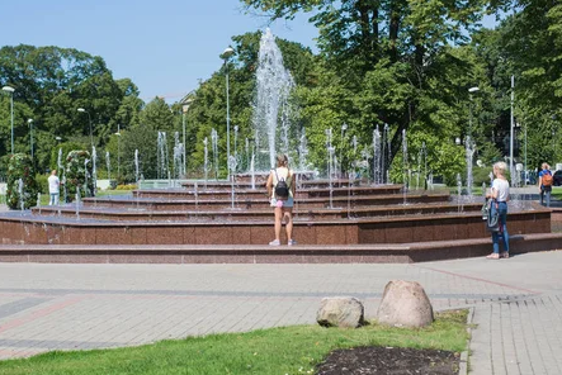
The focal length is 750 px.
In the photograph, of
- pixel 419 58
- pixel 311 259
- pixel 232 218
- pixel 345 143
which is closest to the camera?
pixel 311 259

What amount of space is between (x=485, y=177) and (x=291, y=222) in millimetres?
44998

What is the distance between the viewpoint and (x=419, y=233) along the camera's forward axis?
15278 mm

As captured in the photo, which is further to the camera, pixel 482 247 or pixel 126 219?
pixel 126 219

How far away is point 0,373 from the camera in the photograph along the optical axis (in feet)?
20.6

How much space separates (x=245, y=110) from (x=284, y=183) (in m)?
47.4

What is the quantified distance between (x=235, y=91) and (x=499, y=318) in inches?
2240

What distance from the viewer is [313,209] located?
16.8 meters

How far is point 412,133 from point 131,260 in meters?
27.3

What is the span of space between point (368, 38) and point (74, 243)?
1690 centimetres

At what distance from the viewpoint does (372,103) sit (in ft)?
92.3

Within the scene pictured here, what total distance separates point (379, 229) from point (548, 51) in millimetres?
14908

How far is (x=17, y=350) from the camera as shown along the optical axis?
7.59 m

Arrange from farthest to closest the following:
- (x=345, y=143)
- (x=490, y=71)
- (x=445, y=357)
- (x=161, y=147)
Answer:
(x=490, y=71), (x=161, y=147), (x=345, y=143), (x=445, y=357)

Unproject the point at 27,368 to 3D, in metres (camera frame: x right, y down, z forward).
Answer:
(-2.22, 1.58, 6.52)

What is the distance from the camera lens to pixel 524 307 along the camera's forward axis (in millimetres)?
9092

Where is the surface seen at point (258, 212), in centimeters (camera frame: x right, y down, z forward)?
(-51, 55, 1668)

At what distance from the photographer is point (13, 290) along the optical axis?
36.8ft

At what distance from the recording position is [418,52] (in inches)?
1149

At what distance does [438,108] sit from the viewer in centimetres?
2855

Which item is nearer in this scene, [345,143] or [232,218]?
[232,218]

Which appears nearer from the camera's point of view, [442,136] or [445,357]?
[445,357]

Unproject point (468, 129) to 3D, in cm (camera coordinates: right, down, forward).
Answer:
(1591, -489, 6372)
